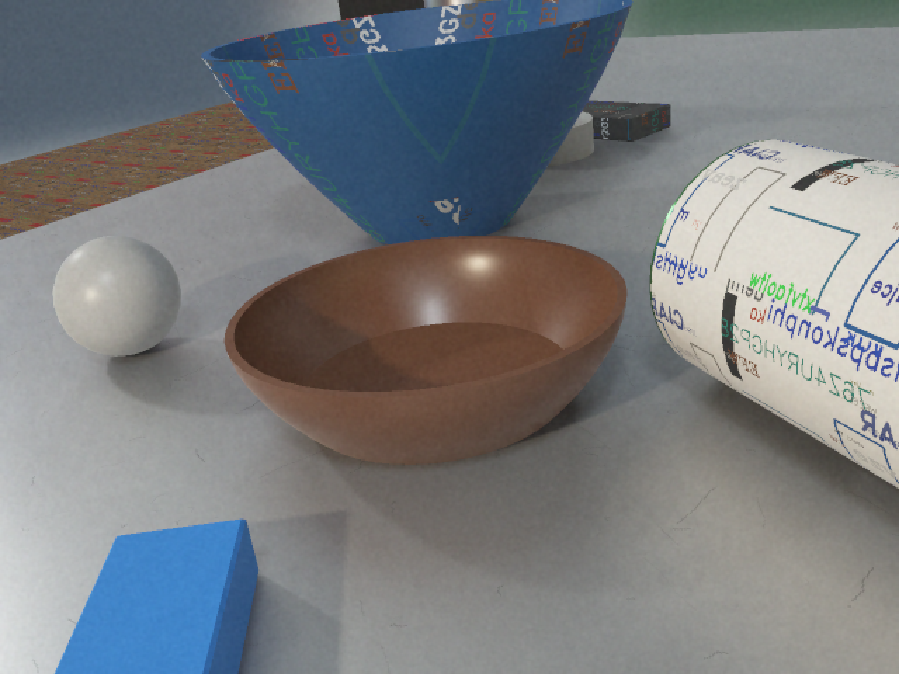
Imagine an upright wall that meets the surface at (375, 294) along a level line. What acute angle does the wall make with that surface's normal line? 60°
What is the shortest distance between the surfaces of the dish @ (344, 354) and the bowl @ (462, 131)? 1.9 inches
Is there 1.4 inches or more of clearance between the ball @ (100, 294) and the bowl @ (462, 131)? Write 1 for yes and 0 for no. 1
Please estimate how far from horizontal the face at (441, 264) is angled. 67°
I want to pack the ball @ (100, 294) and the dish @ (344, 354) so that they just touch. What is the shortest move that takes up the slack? 1.9 inches
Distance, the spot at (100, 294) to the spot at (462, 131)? 5.6 inches
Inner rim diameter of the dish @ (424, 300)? 4.3 inches
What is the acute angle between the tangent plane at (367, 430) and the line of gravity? 27°
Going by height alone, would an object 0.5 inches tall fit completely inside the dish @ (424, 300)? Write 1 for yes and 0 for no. 1
